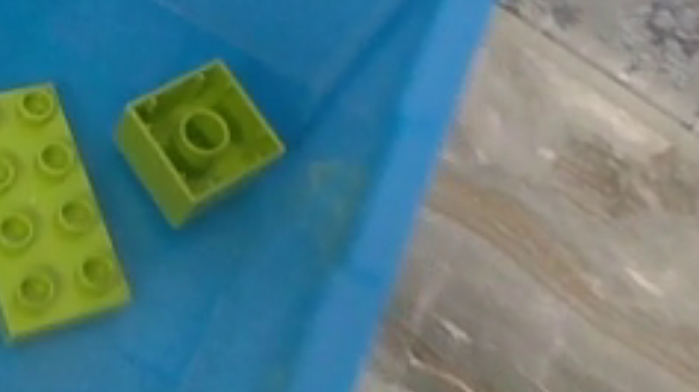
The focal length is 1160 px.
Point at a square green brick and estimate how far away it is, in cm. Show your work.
Location: (199, 137)
Edges: (140, 175), (251, 102)
Apparent size = sqrt((251 - 140)^2 + (175 - 102)^2) = 133 px
Actual size: about 3.6 cm
Depth = focal length * actual size / apparent size = 1160 * 3.6 / 133 = 31.4 cm
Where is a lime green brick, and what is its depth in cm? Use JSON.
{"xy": [48, 254], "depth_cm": 28.7}
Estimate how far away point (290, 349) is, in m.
0.198
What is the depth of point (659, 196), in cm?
37.8
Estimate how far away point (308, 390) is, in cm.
18.5
